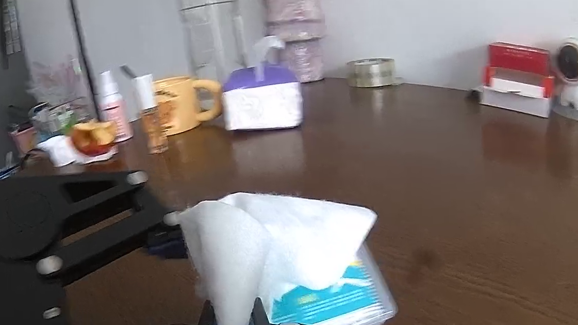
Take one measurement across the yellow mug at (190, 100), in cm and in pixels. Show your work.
Real size ≈ 7.5 cm
Edge pixels: (185, 76), (196, 126)
Size in pixels = √((196 − 185)² + (126 − 76)²) = 51 px
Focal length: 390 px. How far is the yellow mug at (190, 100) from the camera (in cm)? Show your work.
Depth = focal length × real size / size in pixels = 390 × 7.5 / 51 = 57.4 cm
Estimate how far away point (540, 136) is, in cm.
35.0
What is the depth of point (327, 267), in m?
0.15
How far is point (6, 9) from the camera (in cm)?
190.2
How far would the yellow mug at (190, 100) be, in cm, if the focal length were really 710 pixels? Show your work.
Depth = focal length × real size / size in pixels = 710 × 7.5 / 51 = 104.4 cm
